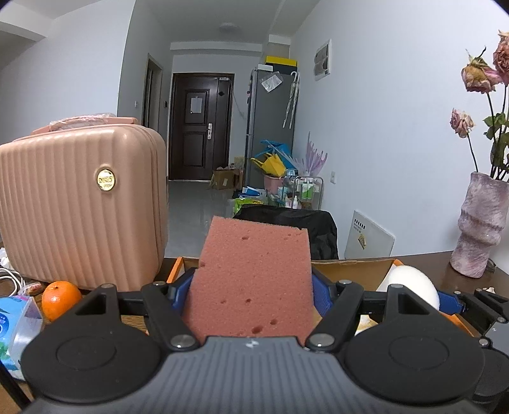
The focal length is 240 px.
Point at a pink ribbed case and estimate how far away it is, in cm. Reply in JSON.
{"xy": [80, 207], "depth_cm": 23.7}
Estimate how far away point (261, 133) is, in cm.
274.4
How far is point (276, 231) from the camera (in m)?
0.158
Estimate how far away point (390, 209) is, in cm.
105.4
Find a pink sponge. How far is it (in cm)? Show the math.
Location: (254, 274)
Edges: (192, 279), (312, 280)
Apparent span = sqrt((312 - 192)^2 + (280 - 279)^2) = 120 px
Real span ≈ 6.7 cm
Depth = focal length * real span / apparent span = 240 * 6.7 / 120 = 13.4 cm
